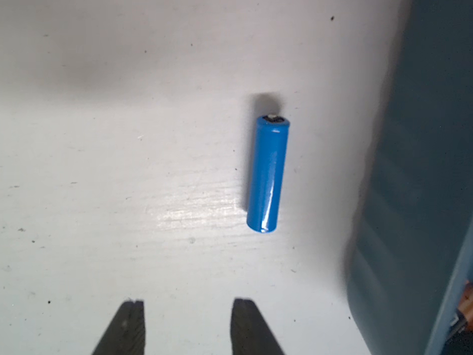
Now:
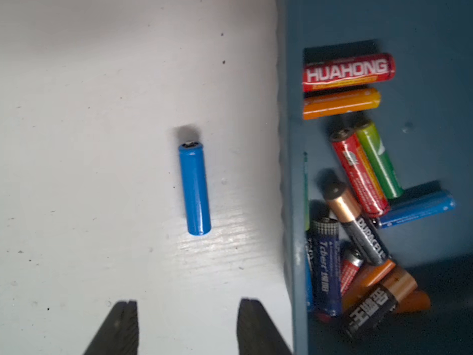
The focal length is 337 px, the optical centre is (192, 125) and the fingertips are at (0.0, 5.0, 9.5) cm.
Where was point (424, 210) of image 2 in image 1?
out of view
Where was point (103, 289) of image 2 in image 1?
[124, 283]
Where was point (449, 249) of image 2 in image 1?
out of view
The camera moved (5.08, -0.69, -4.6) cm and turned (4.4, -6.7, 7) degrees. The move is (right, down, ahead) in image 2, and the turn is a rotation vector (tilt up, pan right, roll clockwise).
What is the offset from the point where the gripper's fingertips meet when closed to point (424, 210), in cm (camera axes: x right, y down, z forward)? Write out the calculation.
In image 1: out of view, so can't triangulate
Depth ≈ 18.6 cm
Right of the camera ≈ 12.8 cm
Down from the camera ≈ 4.4 cm
From the fingertips = (right, down, depth) - fingertips = (12.8, 4.4, 18.6) - (0.0, 5.0, 9.5) = (12.8, -0.6, 9.1) cm
Between the fingers? no
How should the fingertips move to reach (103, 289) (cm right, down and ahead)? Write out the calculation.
In image 1: (124, 283)
Lens distortion: small
With the camera's turn undone = (124, 283) rotated by (-4.4, 6.7, -7) degrees = (184, 318)
Shift in x = 184 - 103 = 81 px
Pixels from centre = 184 - 192 = -8 px
Depth = (focal length × move right - pixels from centre × move ahead) / shift = (337 × 5.08 - (-8) × (-4.6)) / 81 = (1711.96 - 36.8) / 81 = 1675.16 / 81 = 20.7 cm
Right of the camera ≈ -5.5 cm
Down from the camera ≈ 9.4 cm
From the fingertips = (right, down, depth) - fingertips = (-5.5, 9.4, 20.7) - (0.0, 5.0, 9.5) = (-5.5, 4.4, 11.2) cm
Between the fingers? no
